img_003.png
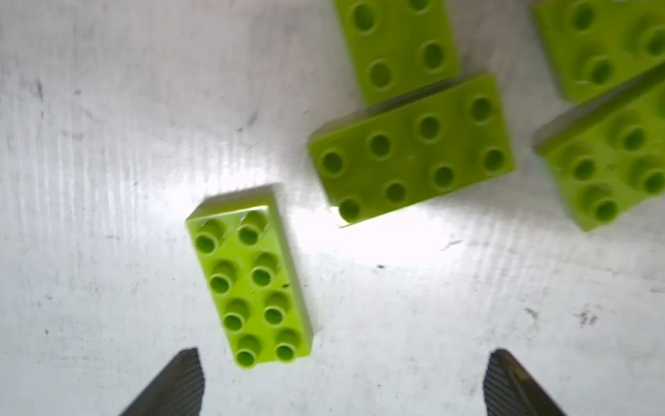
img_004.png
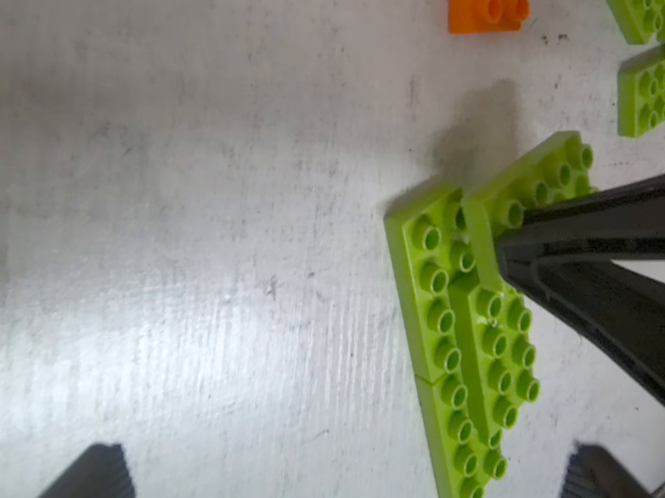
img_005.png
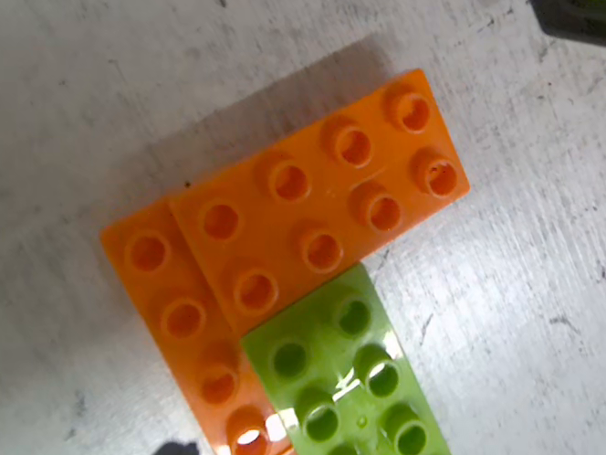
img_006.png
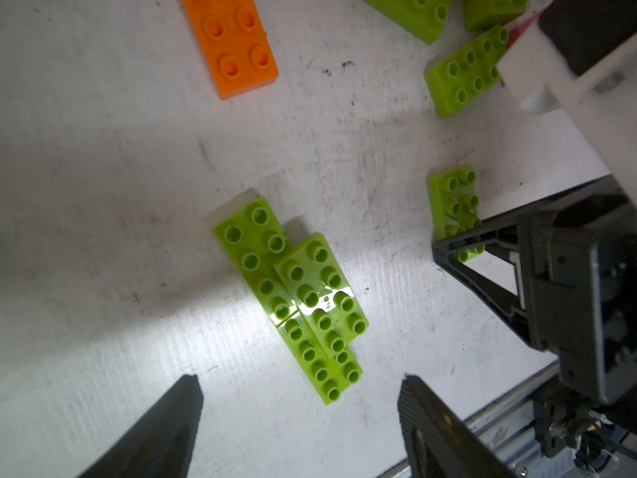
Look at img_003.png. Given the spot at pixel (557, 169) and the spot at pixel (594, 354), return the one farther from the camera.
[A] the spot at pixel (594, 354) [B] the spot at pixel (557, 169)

[A] the spot at pixel (594, 354)

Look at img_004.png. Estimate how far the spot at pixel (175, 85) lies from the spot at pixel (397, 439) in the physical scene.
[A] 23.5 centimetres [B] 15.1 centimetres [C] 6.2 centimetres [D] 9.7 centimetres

[B] 15.1 centimetres

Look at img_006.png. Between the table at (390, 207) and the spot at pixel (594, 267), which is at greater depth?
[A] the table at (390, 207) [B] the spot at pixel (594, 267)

[A] the table at (390, 207)

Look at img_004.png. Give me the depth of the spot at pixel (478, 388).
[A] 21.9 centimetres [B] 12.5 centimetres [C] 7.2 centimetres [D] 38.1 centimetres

[A] 21.9 centimetres

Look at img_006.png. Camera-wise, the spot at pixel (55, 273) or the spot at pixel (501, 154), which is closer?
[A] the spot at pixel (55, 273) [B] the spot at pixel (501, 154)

[A] the spot at pixel (55, 273)

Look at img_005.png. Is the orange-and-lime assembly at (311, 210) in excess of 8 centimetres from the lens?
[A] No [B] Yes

[B] Yes

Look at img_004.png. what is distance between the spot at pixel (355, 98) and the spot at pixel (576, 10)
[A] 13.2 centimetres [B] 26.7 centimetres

[A] 13.2 centimetres

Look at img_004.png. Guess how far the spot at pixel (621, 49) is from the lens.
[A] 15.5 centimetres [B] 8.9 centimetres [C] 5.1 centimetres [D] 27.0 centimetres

[D] 27.0 centimetres

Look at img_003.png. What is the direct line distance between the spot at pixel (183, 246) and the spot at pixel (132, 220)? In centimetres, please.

2.1 centimetres

